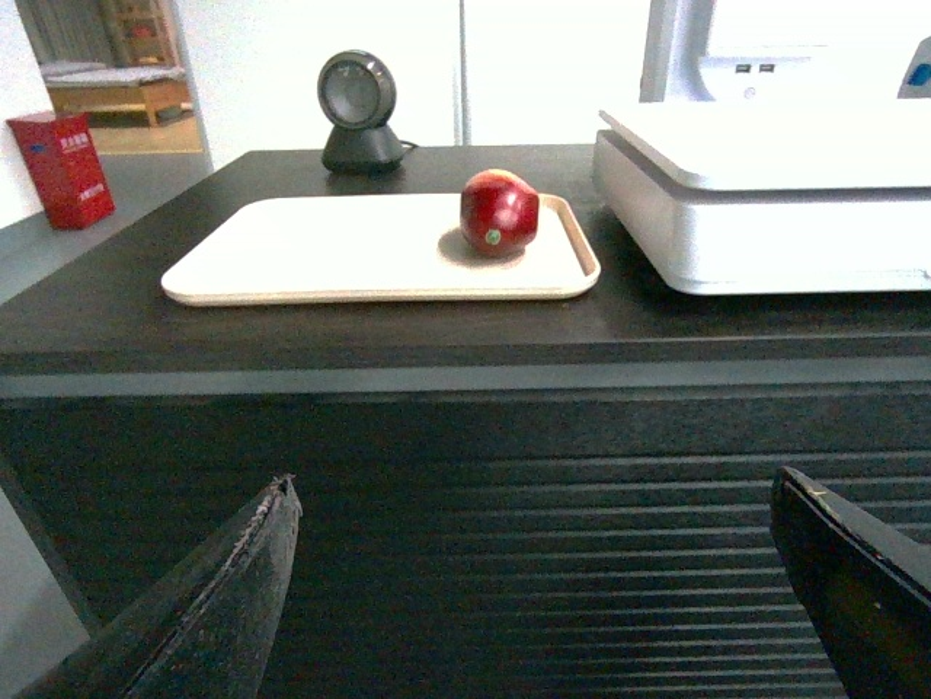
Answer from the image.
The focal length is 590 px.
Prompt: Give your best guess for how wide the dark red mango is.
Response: 5.9 centimetres or so.

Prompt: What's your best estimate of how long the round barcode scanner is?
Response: Around 13.3 centimetres long.

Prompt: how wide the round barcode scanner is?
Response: Roughly 8.4 centimetres.

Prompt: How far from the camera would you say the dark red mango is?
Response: Maybe 42.2 centimetres.

